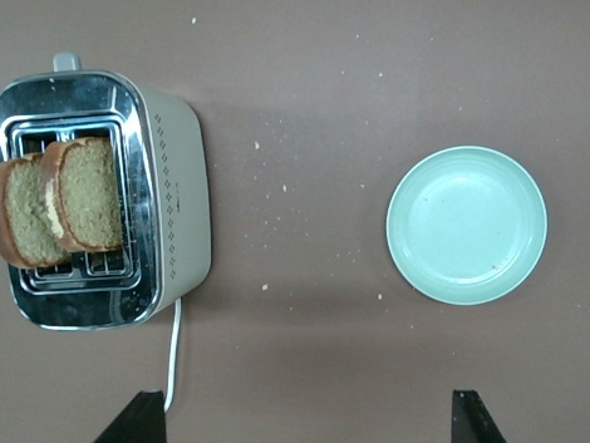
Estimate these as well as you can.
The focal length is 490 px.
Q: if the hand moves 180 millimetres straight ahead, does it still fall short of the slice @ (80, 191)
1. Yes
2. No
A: 1.
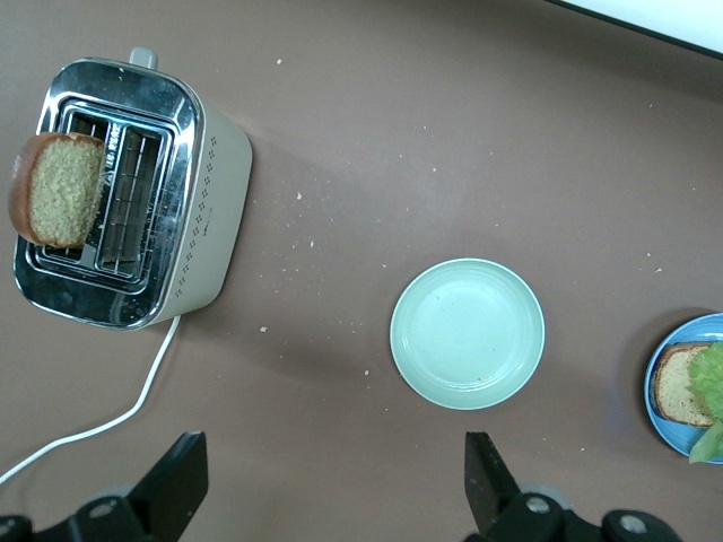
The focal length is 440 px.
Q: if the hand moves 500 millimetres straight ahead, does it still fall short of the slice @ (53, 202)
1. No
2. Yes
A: 1.
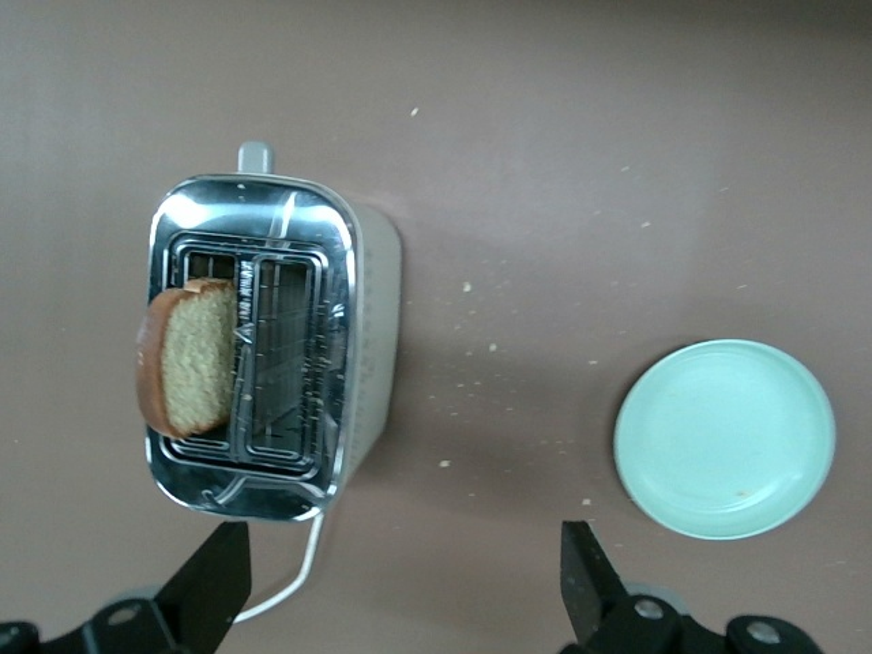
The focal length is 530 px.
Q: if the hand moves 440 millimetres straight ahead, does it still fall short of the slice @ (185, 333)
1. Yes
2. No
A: 2.
